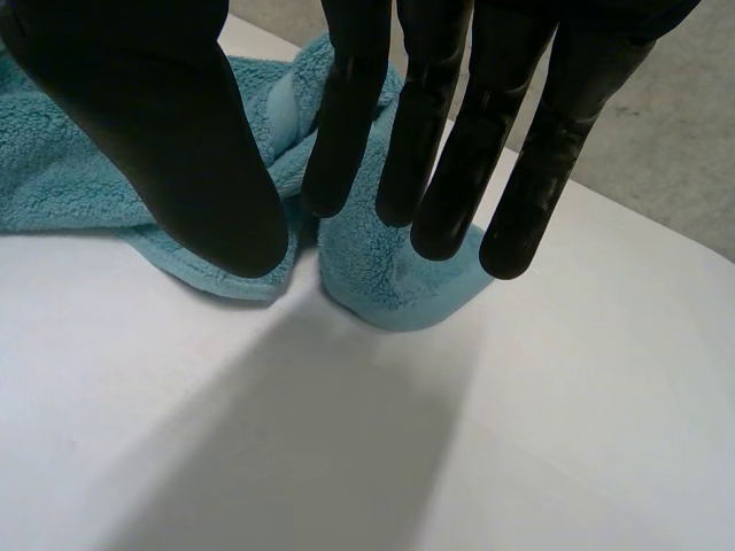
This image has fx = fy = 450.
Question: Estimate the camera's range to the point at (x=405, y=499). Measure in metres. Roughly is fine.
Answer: The depth is 0.24 metres.

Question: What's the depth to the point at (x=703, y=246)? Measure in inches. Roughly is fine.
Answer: The camera is 24 inches from the point at (x=703, y=246).

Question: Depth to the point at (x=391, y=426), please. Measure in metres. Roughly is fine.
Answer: I'd say 0.27 metres.

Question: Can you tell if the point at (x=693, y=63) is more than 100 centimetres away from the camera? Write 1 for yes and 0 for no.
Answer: 0

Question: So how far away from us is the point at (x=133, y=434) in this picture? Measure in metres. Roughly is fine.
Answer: Estimated at 0.22 metres.

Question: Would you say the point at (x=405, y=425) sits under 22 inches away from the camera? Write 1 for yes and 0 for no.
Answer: 1

